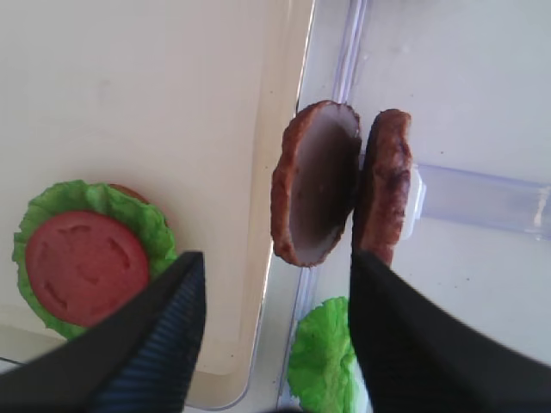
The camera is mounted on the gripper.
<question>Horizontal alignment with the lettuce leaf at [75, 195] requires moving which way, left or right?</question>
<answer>Left.</answer>
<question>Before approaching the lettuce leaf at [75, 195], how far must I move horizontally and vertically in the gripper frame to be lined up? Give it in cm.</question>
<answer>Left: 13.0 cm, down: 3.4 cm.</answer>
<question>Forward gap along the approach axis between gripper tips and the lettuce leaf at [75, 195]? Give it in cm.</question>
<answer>15.1 cm.</answer>
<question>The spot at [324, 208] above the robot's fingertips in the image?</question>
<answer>Yes.</answer>
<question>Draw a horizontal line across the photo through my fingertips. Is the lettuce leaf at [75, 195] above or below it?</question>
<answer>Above.</answer>
